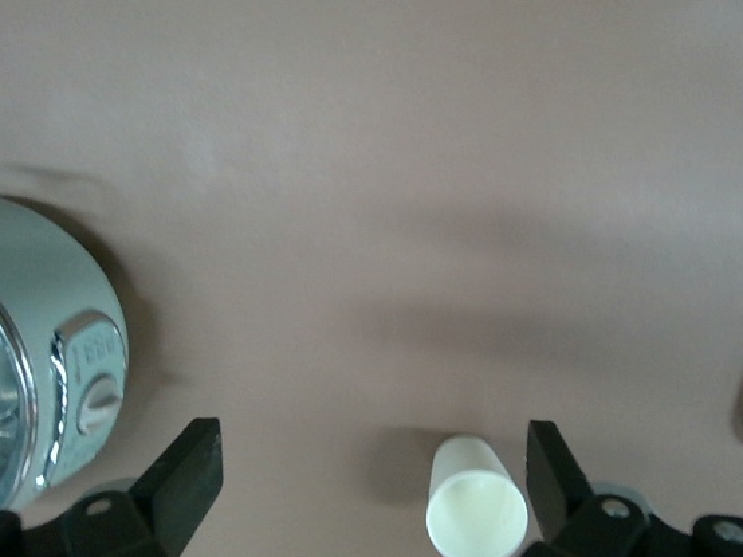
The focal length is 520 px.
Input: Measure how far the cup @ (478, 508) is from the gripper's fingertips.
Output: Distance is 10.9 inches.
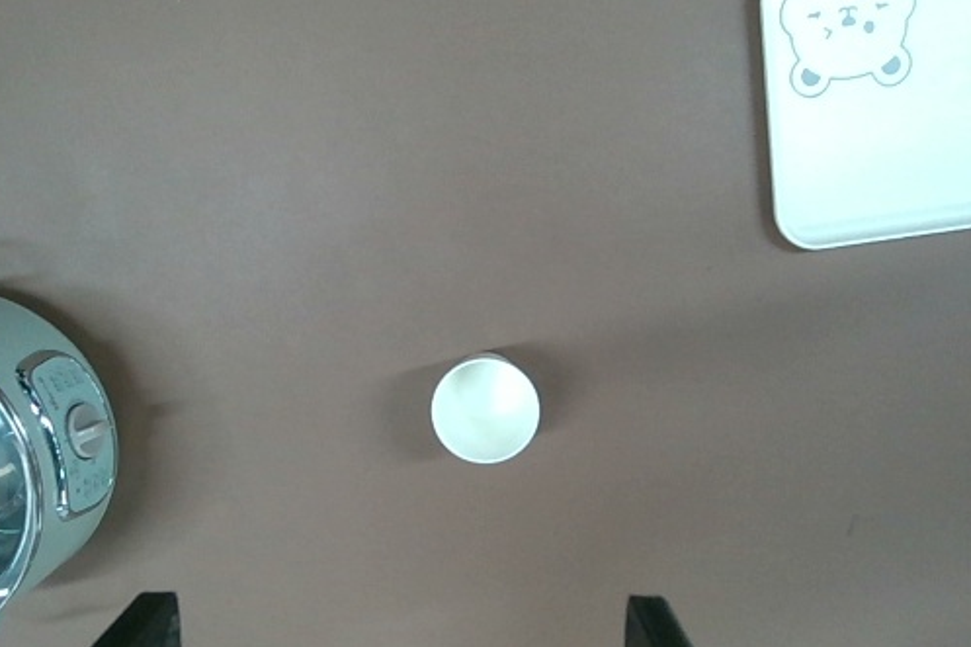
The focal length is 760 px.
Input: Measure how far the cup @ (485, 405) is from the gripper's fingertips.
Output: Distance is 15.1 inches.
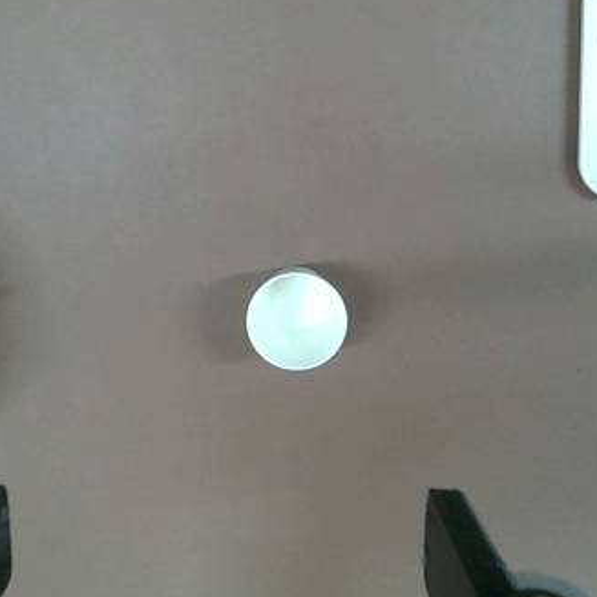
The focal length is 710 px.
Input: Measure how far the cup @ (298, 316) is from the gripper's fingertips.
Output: Distance is 15.1 inches.
